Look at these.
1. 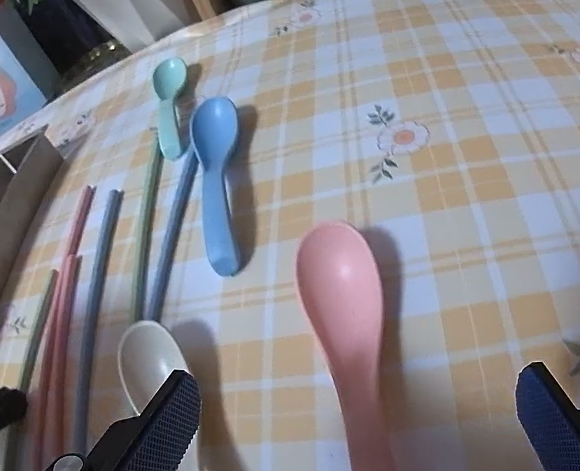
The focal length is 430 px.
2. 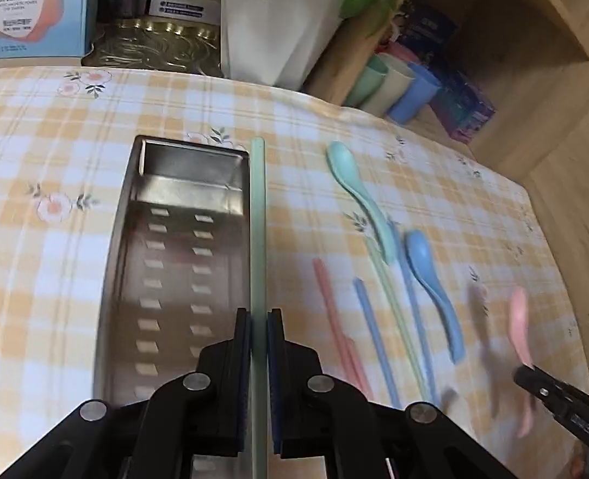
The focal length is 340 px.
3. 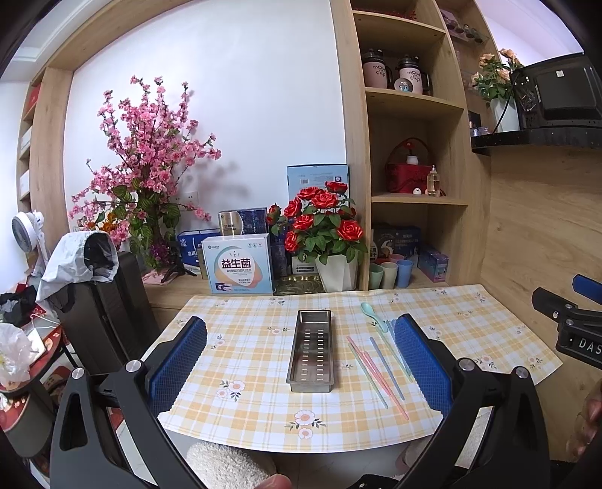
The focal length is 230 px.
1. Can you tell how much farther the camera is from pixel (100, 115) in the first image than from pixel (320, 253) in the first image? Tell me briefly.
Pixel (100, 115) in the first image sits 0.239m further back.
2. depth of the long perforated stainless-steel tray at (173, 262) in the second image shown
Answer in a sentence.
The camera is 0.241m from the long perforated stainless-steel tray at (173, 262) in the second image shown.
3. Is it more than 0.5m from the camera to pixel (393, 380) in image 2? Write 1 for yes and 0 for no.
0
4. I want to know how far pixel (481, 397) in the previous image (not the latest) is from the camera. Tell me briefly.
Around 0.294m.
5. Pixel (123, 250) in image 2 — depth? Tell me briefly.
0.205m or so.
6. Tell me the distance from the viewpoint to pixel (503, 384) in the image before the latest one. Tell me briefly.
It's roughly 0.317m from the lens.
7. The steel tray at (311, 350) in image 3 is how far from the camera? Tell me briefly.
It's about 0.561m away.
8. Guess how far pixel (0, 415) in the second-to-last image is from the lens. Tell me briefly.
It's roughly 0.129m from the lens.
